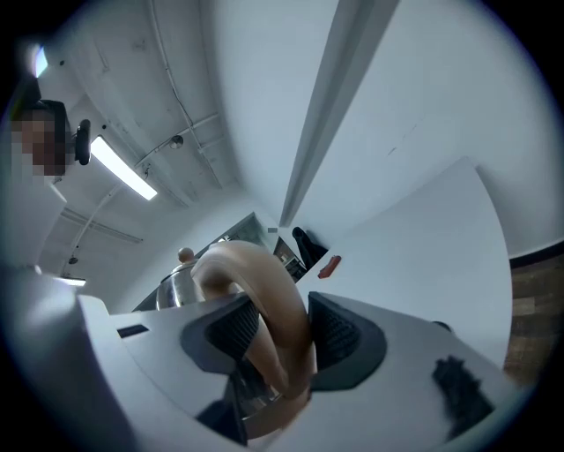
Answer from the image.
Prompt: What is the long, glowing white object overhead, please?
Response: A ceiling light.

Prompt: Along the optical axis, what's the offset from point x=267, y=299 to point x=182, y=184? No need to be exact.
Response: roughly 210 centimetres

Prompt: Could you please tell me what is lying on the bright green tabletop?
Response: The tabletop is actually white.

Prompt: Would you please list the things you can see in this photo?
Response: I can see black gripper fingers holding a curved beige object, a metal pot-like object with a round knob, a white table with a small red object and a black object on it, and ceiling lights.

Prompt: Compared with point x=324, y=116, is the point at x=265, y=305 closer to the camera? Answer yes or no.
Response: yes

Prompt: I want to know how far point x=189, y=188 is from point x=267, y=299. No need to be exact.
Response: roughly 310 centimetres

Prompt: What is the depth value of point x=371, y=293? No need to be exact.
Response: roughly 25 centimetres

